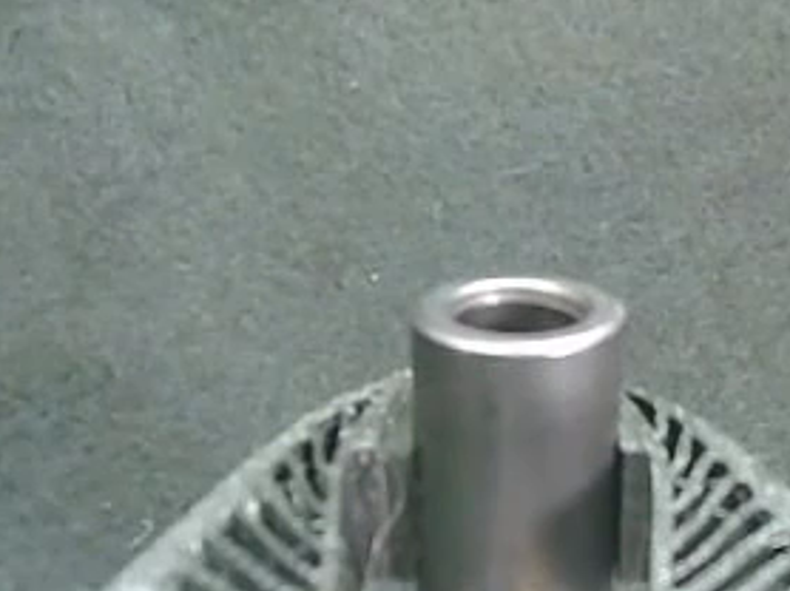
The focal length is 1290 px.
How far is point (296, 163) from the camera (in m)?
0.187
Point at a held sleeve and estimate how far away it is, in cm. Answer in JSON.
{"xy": [512, 490], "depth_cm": 11.6}
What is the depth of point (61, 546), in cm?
15.7
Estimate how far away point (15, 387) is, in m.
0.163
